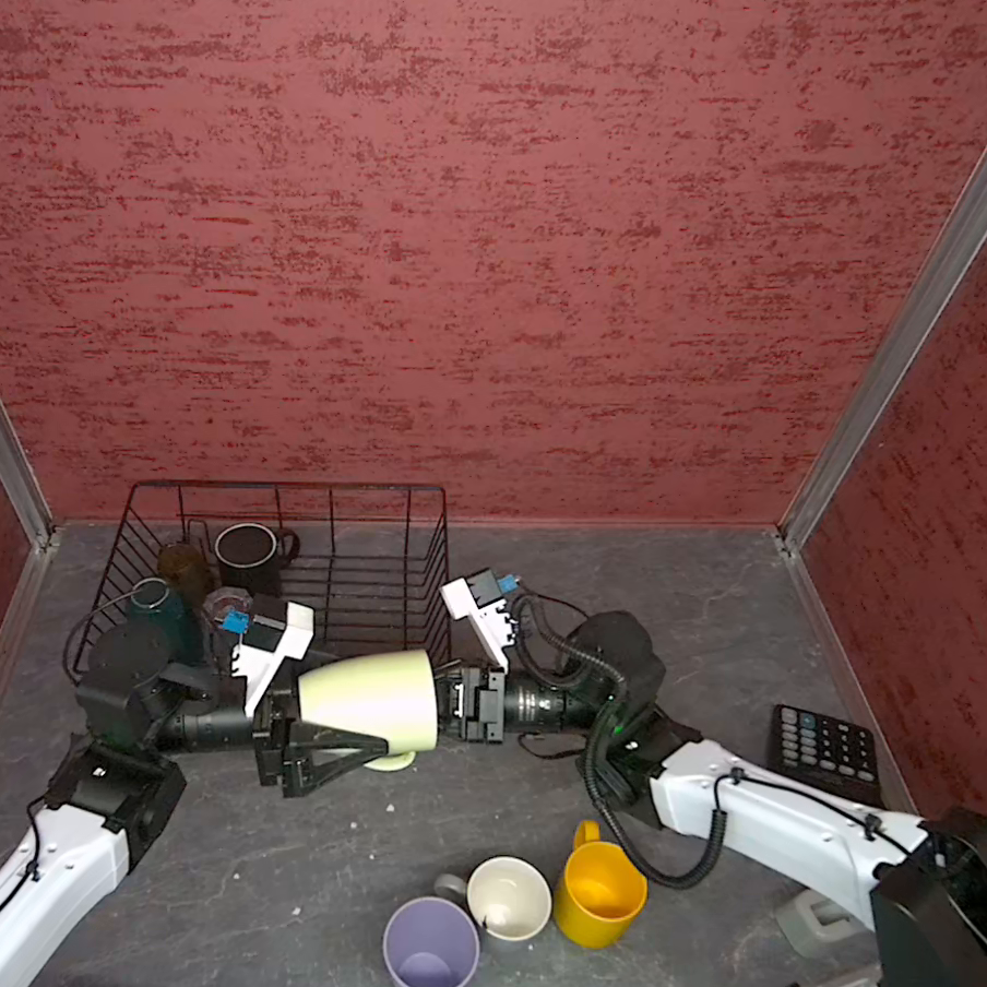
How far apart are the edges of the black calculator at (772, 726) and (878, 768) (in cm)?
12.6
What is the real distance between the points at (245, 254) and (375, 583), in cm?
47.0
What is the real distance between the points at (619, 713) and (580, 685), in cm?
3.8
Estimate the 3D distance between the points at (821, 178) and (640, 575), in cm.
54.1
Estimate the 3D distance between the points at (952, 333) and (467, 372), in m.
0.582
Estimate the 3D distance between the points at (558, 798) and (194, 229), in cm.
79.1
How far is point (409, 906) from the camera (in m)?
0.741
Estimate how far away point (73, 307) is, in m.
0.987
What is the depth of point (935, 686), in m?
0.971
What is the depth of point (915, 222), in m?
0.918
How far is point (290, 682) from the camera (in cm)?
62.8
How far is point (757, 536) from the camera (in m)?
1.240
